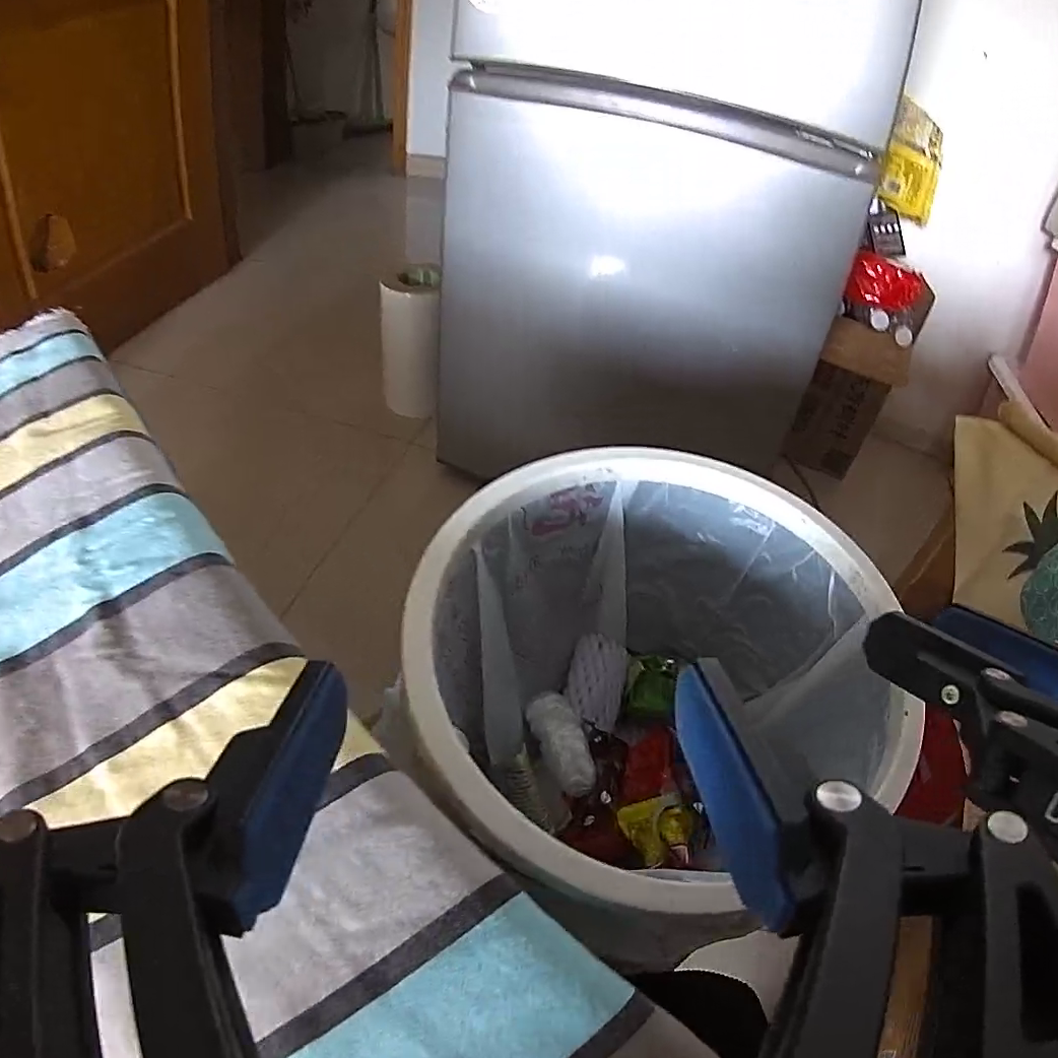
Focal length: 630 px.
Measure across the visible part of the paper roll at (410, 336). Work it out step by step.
True size ≈ 27.0 cm
Endpoints: (410, 265), (410, 417)
Size in pixels = 417 - 265 = 152 px
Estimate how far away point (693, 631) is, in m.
0.400
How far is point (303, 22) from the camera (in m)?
2.304
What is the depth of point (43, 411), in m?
0.268
